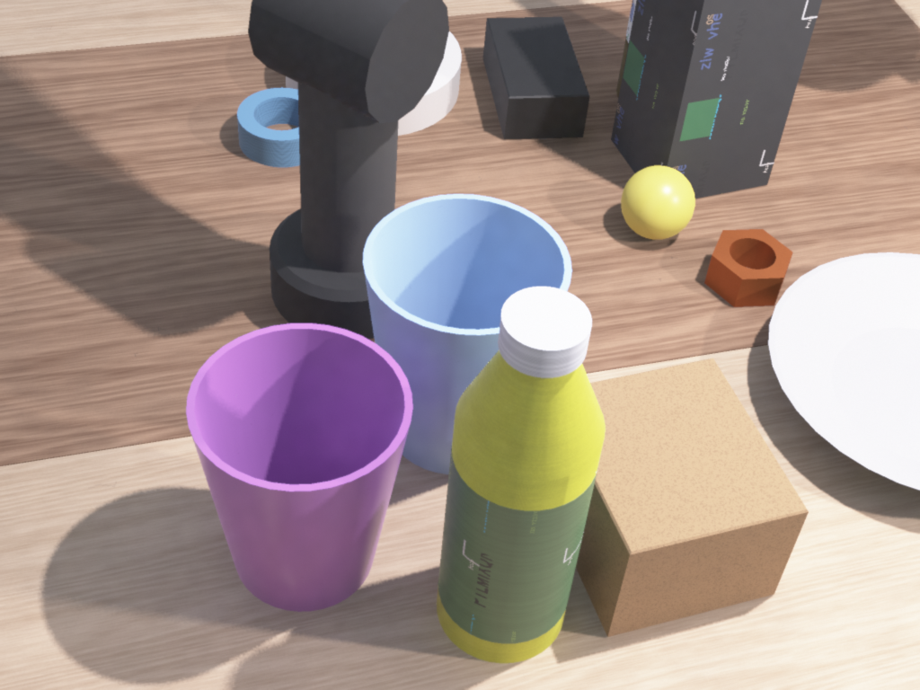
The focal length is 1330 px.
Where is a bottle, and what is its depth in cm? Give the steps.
Position in the image: (520, 482)
Edge pixels: (449, 466), (593, 482)
Size in pixels = √((593 − 449)² + (482 − 466)²) = 145 px
Real size ≈ 5.2 cm
Distance from the camera = focal length × real size / size in pixels = 1330 × 5.2 / 145 = 47.7 cm
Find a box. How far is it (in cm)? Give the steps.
Position in the image: (535, 78)
Edge pixels: (488, 79), (582, 76)
Size in pixels = √((582 − 488)² + (79 − 76)²) = 94 px
Real size ≈ 5.9 cm
Distance from the camera = focal length × real size / size in pixels = 1330 × 5.9 / 94 = 83.5 cm
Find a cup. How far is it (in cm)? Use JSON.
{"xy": [453, 287], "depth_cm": 61.3}
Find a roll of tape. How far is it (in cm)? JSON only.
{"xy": [268, 139], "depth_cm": 74.2}
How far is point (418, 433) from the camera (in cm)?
58.9
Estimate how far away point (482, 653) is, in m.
0.539
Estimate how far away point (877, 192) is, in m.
0.776
